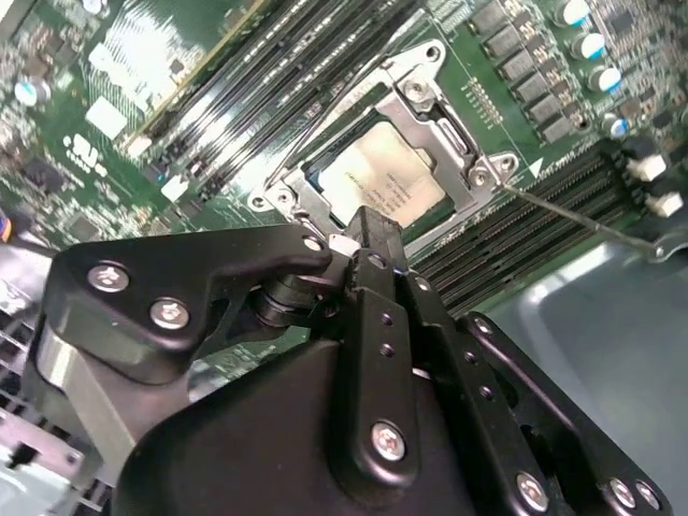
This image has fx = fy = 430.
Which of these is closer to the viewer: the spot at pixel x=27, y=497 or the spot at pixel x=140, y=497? The closer one is the spot at pixel x=140, y=497.
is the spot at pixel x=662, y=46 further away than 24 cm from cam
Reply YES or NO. NO
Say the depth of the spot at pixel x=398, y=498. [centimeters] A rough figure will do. It's about 6 cm away.
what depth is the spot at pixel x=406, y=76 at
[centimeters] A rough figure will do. That's 16 cm.
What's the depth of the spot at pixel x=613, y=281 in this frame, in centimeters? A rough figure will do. 19 cm, roughly.
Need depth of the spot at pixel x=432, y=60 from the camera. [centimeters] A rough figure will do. The spot at pixel x=432, y=60 sits about 16 cm away.
